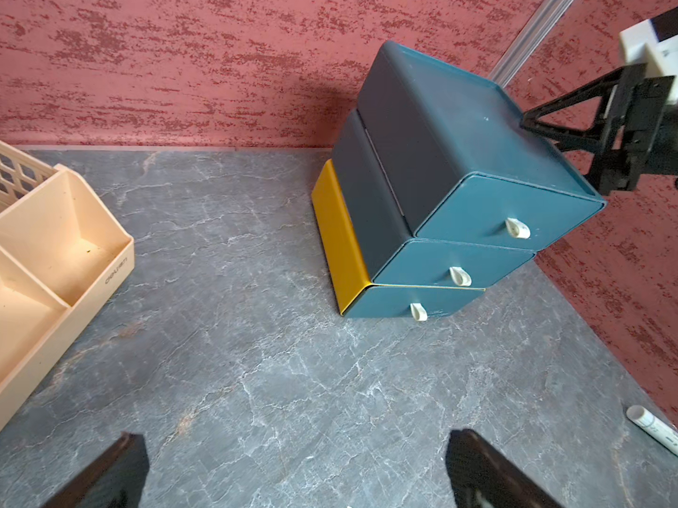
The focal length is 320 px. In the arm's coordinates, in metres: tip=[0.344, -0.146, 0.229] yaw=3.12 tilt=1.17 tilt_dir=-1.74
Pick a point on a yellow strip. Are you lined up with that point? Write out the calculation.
Yellow strip: pixel (349, 276)
Going straight down, the gripper lands at: (205, 504)
Gap right in the image ≈ 0.126 m
Gap up in the image ≈ 0.210 m
Image right, in the arm's axes = (cos(yaw), sin(yaw)) = (cos(3.12), sin(3.12)) = (-1.000, 0.022)
Image up, in the arm's axes = (-sin(yaw), cos(yaw)) = (-0.022, -1.000)
Move = gap right × image right + gap up × image up = 0.126 × (-1.000, 0.022) + 0.210 × (-0.022, -1.000) = (-0.131, -0.207) m
Target = tip + move = (0.344, -0.146) + (-0.131, -0.207) = (0.213, -0.353) m
Length of the move = √((-0.131)² + (-0.207)²) = 0.245 m
Lined up (within 0.02 m)? 0.245 ≥ 0.02, so no
